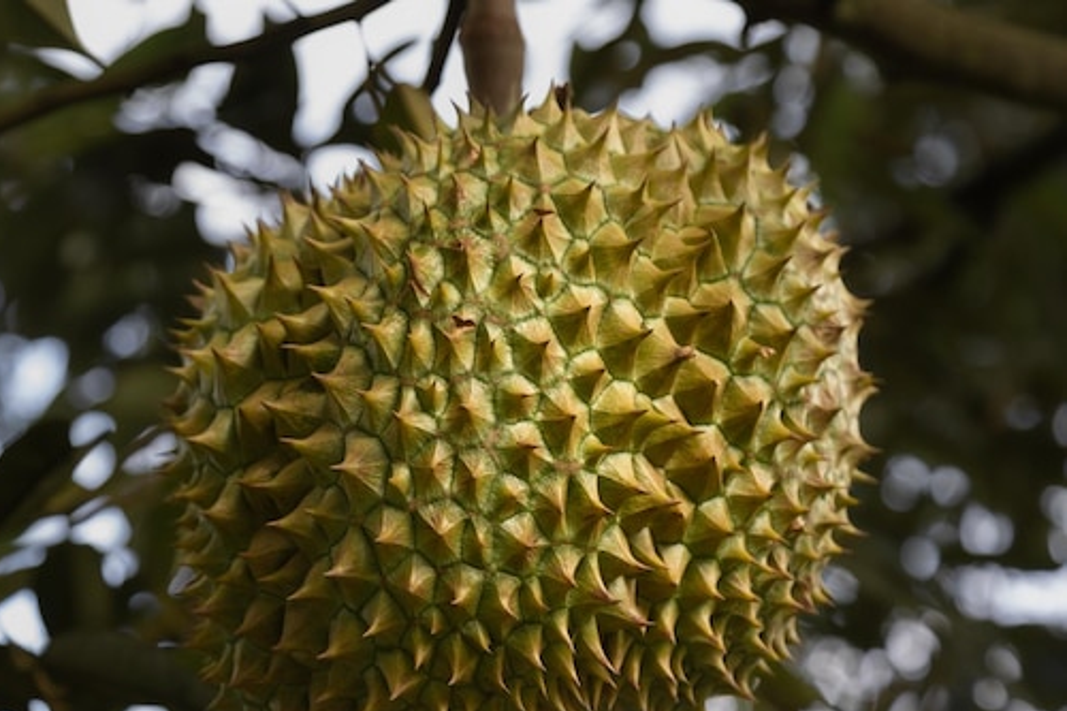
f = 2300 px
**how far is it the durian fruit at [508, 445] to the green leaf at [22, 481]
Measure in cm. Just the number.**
19.8

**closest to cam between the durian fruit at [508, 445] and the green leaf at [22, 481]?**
durian fruit

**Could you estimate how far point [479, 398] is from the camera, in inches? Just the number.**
26.4

